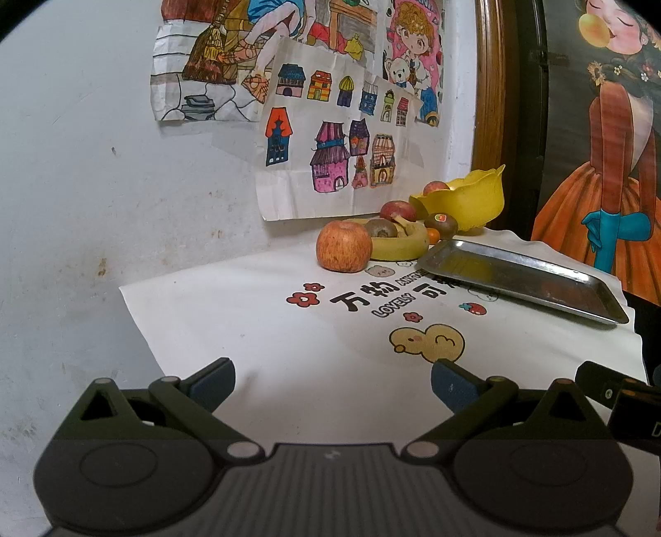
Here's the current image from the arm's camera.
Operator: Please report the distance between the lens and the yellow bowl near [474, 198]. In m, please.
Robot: 0.524 m
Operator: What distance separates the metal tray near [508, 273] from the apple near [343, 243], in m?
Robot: 0.265 m
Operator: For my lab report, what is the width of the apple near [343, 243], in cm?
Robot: 6.7 cm
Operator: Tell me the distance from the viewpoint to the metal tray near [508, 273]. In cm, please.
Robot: 41.2 cm
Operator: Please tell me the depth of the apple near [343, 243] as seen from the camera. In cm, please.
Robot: 34.8 cm
